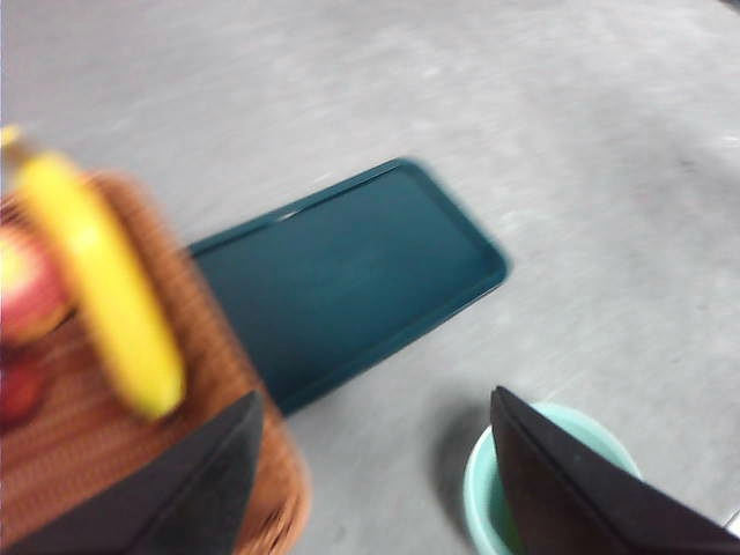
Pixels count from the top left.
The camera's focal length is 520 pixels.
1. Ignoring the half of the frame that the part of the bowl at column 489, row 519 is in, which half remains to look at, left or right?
left
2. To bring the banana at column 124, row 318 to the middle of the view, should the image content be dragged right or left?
right
